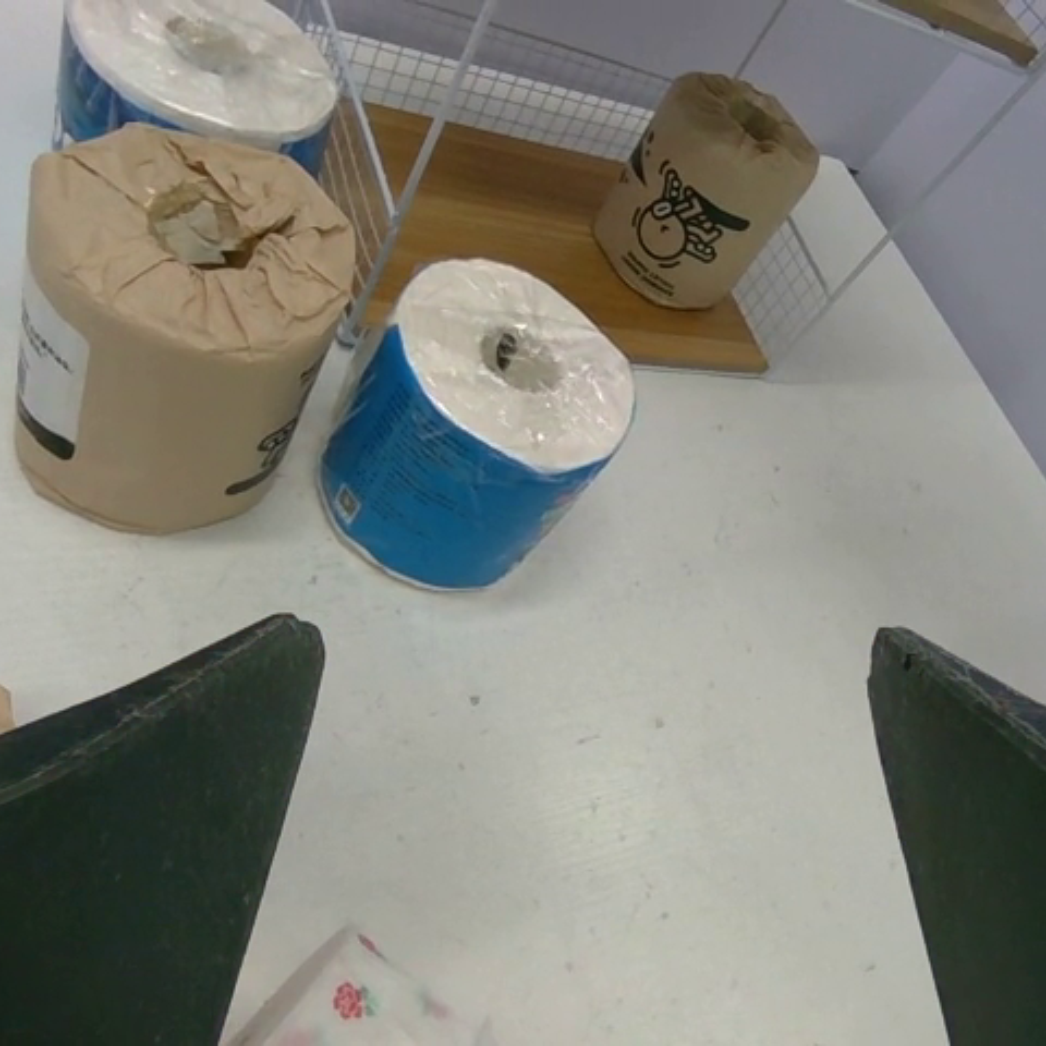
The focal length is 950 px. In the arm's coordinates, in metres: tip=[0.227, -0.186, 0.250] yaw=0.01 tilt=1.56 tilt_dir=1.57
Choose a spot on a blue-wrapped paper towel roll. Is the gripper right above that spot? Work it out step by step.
Blue-wrapped paper towel roll: pixel (489, 393)
Going straight down, the gripper lands at: (248, 973)
Error right in the picture ≈ 0.020 m
Error up in the picture ≈ 0.193 m
Picture right, in the arm's axes = (cos(yaw), sin(yaw)) = (cos(0.01), sin(0.01)) = (1.000, 0.010)
Picture up, in the arm's axes = (-sin(yaw), cos(yaw)) = (-0.010, 1.000)
Move = error right · picture right + error up · picture up = 0.020 · (1.000, 0.010) + 0.193 · (-0.010, 1.000) = (0.018, 0.193) m
Target = tip + move = (0.227, -0.186) + (0.018, 0.193) = (0.245, 0.007) m
Length of the move = √(0.018² + 0.193²) = 0.194 m
Lined up (within 0.02 m)? 0.194 ≥ 0.02, so no
